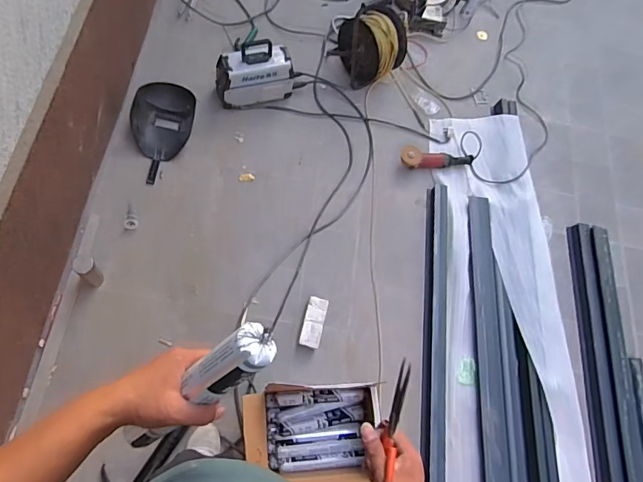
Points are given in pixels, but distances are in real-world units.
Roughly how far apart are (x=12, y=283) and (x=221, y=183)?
824 mm

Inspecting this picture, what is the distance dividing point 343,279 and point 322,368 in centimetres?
34.7

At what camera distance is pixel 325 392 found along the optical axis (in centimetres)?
139.6

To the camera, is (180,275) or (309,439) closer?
(309,439)

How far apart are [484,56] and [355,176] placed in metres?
0.972

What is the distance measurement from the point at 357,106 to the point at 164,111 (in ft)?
2.767

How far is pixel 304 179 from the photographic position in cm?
179.3

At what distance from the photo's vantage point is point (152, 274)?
149.6 centimetres

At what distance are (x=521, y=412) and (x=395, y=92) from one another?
1.402 meters

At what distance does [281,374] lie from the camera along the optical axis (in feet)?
4.935

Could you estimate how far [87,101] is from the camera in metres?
1.361

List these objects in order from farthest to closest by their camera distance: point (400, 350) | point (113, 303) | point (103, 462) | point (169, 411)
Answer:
point (400, 350), point (113, 303), point (103, 462), point (169, 411)

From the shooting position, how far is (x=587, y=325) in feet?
5.812

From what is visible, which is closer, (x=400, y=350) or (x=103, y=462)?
(x=103, y=462)

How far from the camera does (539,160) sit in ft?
6.616

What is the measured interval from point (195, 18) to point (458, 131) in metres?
1.276

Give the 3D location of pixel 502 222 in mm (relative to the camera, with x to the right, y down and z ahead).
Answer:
(724, -72, 1816)

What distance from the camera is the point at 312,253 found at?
5.488 ft

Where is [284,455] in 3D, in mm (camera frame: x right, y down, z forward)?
(-119, 683, 1332)

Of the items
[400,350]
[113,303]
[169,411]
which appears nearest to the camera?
[169,411]

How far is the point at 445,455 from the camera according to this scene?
1.475 m

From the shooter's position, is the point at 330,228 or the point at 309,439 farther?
the point at 330,228

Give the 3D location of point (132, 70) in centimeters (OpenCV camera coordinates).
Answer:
(-79.2, -71.3, 174.7)
